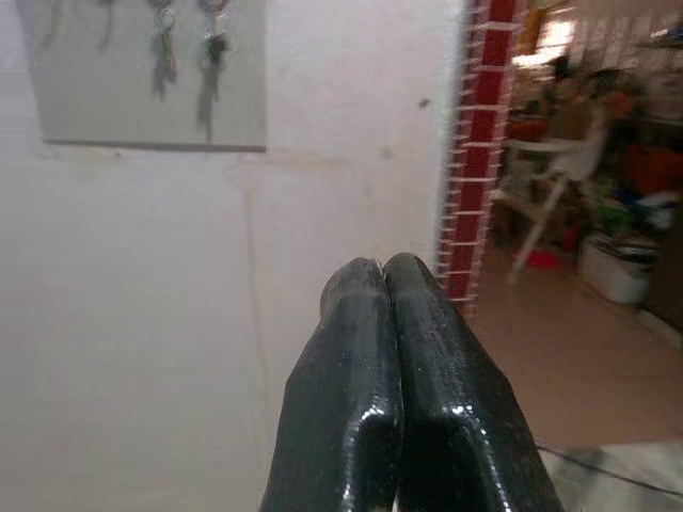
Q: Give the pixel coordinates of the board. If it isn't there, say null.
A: x=138, y=75
